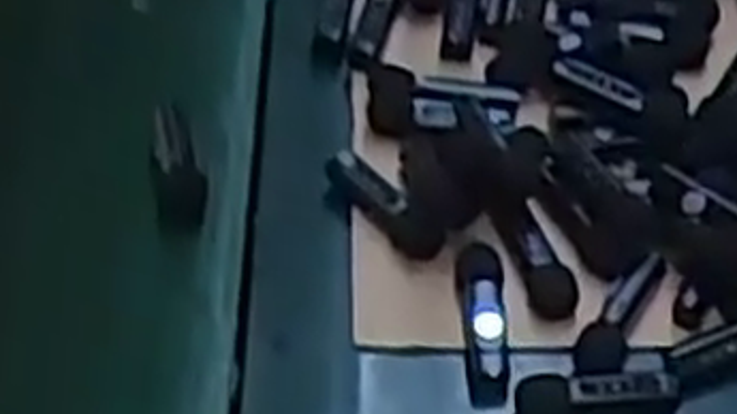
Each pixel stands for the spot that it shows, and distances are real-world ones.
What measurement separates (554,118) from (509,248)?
0.251 feet

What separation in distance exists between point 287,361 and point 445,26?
206mm

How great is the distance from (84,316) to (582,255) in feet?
0.686

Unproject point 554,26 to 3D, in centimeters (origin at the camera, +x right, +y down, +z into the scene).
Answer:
(9.0, -8.7, 78.2)

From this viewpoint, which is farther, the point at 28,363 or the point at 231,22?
the point at 231,22

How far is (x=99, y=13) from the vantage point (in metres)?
0.832

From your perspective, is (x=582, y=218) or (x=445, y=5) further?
(x=445, y=5)

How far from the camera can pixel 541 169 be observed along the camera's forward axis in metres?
0.707

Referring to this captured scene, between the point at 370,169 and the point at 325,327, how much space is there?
0.083 metres

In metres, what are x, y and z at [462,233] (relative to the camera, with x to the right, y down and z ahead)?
(0.041, 0.012, 0.702)

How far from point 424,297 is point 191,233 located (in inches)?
4.40

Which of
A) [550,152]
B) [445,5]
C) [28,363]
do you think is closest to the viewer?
[28,363]

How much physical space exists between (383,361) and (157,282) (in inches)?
4.29

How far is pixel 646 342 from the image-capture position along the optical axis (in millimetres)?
663

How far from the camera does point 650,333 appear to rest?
2.175 feet

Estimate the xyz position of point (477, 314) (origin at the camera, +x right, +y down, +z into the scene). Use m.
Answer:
(0.044, 0.044, 0.655)

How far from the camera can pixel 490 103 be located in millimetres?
745

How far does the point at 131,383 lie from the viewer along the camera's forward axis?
0.664 m

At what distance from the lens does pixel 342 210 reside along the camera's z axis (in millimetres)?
713

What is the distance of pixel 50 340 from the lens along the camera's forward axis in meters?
0.660

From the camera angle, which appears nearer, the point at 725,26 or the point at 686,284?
the point at 686,284

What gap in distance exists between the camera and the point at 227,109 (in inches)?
30.44

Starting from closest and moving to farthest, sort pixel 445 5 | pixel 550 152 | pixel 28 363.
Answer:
pixel 28 363, pixel 550 152, pixel 445 5
